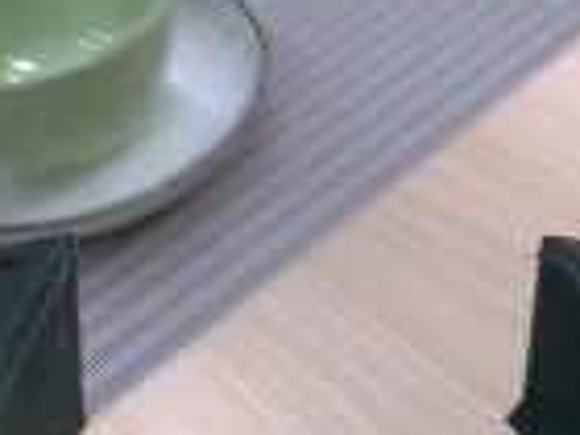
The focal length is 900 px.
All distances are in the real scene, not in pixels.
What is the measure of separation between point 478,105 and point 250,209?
0.110 metres

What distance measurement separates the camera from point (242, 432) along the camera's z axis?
288mm

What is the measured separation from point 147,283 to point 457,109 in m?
0.153

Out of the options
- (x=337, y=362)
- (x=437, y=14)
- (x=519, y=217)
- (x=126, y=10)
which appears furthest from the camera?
(x=437, y=14)

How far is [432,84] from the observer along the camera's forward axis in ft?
1.320

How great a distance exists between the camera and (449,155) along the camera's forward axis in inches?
14.59

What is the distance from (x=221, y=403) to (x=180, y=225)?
0.086 metres

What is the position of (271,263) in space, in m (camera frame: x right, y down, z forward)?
(-0.007, 0.017, 0.338)

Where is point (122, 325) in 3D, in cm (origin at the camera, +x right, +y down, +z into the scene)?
(-6.1, 3.9, 32.2)

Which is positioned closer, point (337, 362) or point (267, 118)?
point (337, 362)

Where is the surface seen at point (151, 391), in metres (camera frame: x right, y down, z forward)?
(-0.047, 0.059, 0.301)

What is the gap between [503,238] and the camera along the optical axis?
0.337 metres

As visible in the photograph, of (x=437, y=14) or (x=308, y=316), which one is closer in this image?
(x=308, y=316)

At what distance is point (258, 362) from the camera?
1.004ft

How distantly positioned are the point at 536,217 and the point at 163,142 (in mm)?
154

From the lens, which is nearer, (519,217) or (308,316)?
(308,316)

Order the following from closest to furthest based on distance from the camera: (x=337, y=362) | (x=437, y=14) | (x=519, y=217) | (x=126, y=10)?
(x=337, y=362) < (x=519, y=217) < (x=126, y=10) < (x=437, y=14)

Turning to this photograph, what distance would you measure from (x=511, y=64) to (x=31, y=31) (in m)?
0.216

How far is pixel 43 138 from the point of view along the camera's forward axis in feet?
1.112

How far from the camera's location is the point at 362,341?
30.9 cm

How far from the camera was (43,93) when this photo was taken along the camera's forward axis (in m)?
0.315

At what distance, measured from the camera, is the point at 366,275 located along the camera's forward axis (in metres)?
0.330
